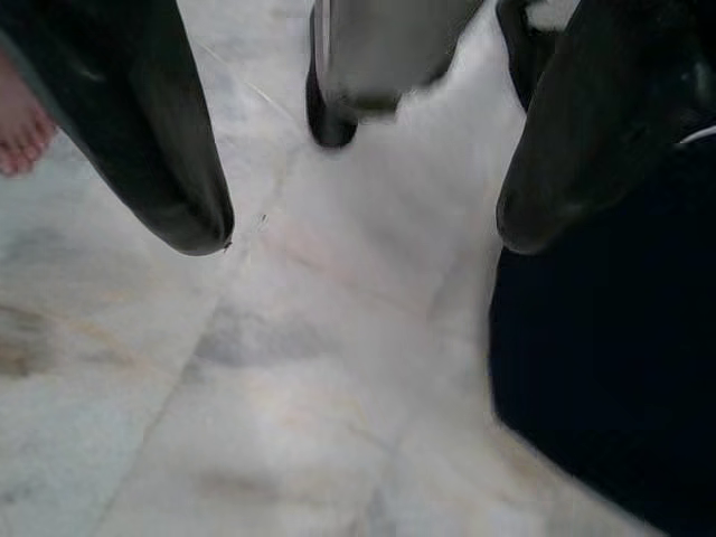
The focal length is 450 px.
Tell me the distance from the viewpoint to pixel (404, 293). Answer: I'd estimate 64.4 cm.
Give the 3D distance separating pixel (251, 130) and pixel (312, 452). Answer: I get 45.3 cm.
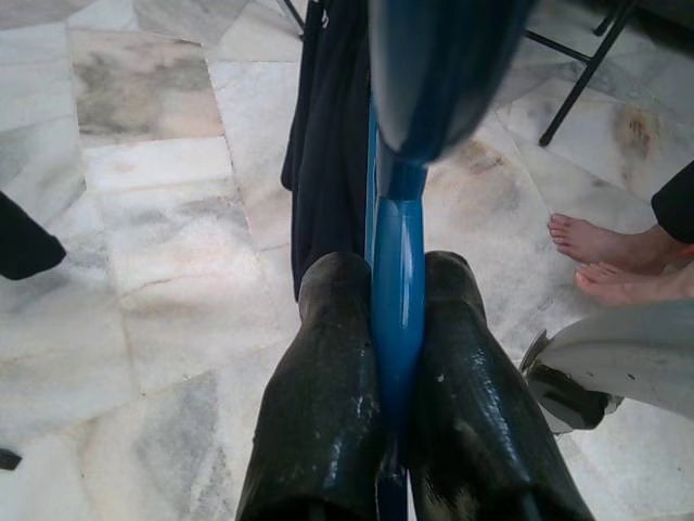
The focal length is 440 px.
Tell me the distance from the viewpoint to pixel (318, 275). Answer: I'd estimate 8.8 cm.
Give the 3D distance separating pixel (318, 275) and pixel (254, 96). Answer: I get 102.2 cm.
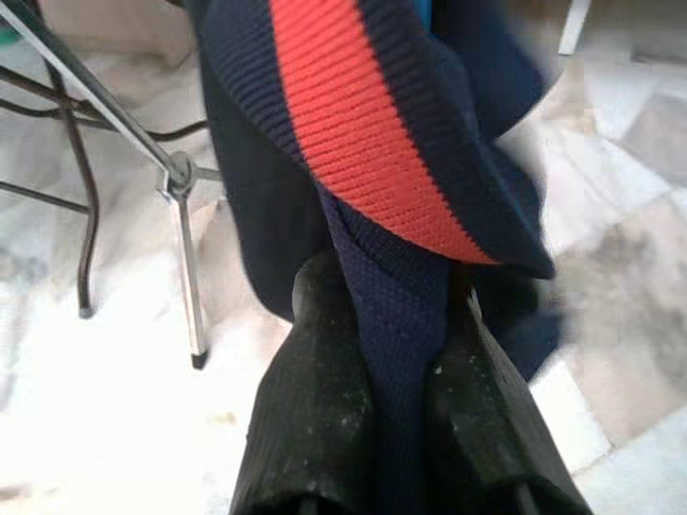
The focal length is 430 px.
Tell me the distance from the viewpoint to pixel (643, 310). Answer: I'd estimate 73.8 cm.
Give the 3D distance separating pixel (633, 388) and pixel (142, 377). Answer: I get 86.2 cm.
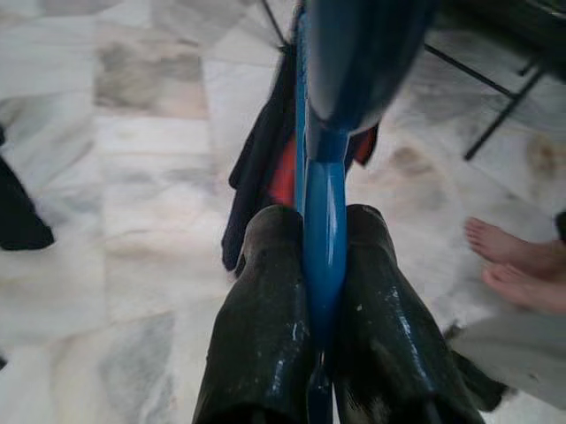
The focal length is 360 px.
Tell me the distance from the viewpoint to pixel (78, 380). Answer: I'd estimate 69.0 cm.
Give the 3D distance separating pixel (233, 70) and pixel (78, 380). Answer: I get 86.4 cm.
